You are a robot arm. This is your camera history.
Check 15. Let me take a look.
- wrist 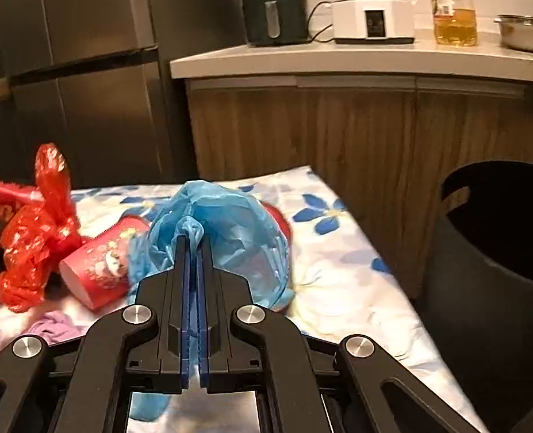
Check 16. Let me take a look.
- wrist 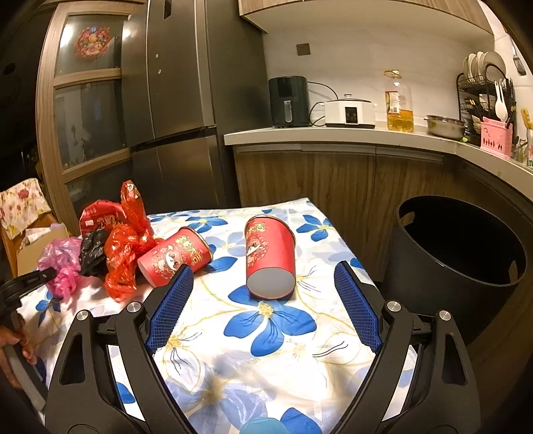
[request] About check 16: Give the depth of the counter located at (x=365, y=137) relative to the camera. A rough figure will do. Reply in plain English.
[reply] 24in.
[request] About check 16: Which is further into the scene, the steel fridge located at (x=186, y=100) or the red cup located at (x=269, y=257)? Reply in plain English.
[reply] The steel fridge is the farther one.
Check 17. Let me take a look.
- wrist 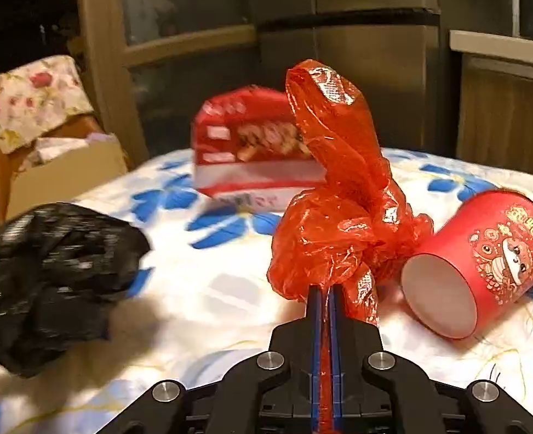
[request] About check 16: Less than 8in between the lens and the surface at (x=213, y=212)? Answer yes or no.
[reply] no
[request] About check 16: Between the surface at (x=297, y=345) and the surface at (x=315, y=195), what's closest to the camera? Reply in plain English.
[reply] The surface at (x=297, y=345).
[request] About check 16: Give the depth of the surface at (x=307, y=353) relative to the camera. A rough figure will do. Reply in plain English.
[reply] 6in or so.
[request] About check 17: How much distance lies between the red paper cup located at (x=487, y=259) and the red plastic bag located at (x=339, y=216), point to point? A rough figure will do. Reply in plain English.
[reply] Straight line: 3in.
